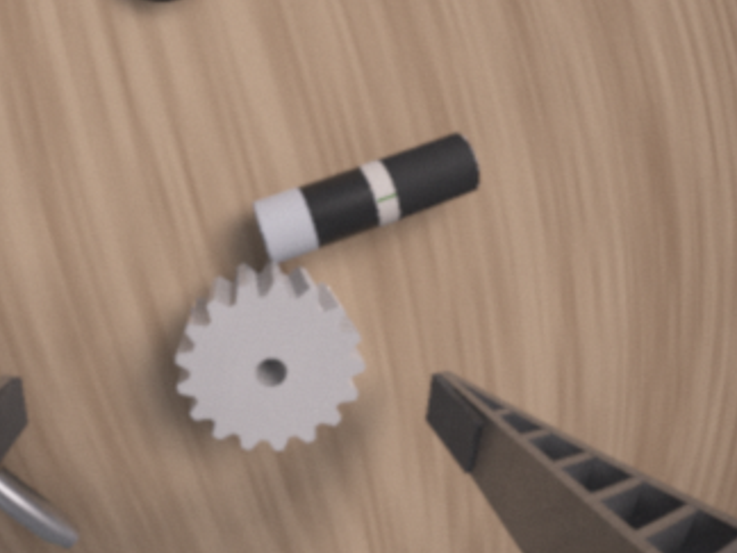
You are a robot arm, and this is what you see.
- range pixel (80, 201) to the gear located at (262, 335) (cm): 5
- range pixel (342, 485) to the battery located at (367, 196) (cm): 8
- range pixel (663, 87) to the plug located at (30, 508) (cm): 22
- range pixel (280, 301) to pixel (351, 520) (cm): 8
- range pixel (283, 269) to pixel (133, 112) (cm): 5
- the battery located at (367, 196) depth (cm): 10
